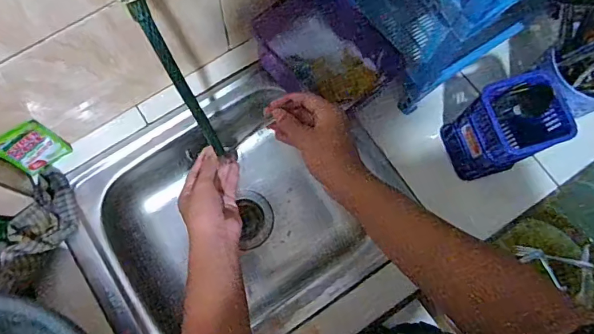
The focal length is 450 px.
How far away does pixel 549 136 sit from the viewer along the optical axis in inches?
25.70

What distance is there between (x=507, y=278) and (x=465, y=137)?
0.950 ft

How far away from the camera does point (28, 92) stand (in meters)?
0.568

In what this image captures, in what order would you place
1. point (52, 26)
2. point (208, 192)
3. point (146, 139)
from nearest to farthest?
point (52, 26)
point (208, 192)
point (146, 139)

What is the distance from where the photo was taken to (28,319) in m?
0.592

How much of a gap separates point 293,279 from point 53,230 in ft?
1.350

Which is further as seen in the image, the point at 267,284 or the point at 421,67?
the point at 267,284

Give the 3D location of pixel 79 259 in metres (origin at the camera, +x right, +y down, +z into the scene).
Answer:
(-0.342, 0.144, 0.692)

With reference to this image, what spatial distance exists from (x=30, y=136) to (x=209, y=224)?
1.066 ft

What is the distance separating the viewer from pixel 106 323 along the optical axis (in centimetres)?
67.0

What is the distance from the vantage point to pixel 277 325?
685 mm

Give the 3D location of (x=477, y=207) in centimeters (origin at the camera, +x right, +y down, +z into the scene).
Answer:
(33.9, 7.5, 87.6)

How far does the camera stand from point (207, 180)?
603 millimetres

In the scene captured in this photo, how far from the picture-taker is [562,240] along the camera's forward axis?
3.576ft

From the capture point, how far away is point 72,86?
624mm

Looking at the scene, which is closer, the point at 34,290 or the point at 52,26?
the point at 52,26

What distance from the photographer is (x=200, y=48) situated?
72.1cm

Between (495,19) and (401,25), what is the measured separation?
133 millimetres

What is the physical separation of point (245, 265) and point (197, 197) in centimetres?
26.7

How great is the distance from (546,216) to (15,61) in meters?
1.119

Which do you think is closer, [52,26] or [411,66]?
[52,26]

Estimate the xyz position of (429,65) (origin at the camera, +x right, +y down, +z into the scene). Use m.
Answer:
(0.207, -0.162, 0.719)

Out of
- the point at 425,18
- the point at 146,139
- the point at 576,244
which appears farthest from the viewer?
the point at 576,244
